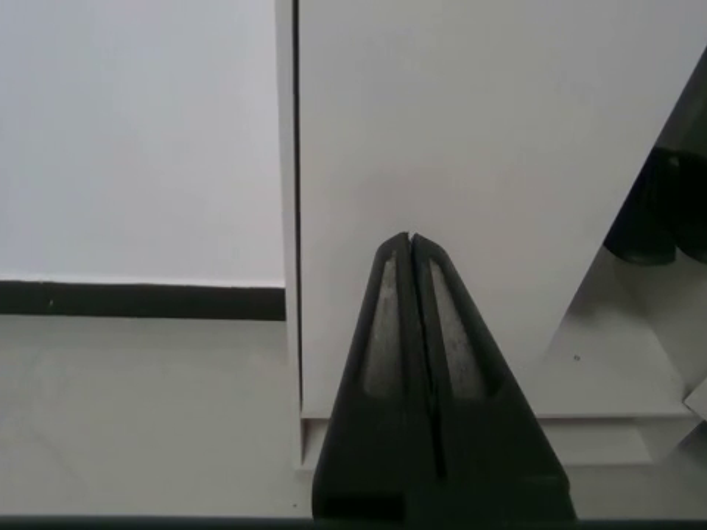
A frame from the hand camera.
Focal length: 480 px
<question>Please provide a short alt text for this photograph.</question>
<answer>A dark gripper points towards a white cabinet beside a pale wall.</answer>
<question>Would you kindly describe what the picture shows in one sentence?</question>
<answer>The picture shows a closed black gripper in front of white furniture with an open compartment on the right containing dark objects, next to a white wall with a black skirting board and a pale floor.</answer>
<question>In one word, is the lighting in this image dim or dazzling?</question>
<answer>Dim</answer>
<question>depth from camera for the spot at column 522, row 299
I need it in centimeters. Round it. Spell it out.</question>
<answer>thirty-six centimetres</answer>
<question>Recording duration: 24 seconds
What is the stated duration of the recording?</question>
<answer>The stated duration of the recording is 24 seconds.</answer>
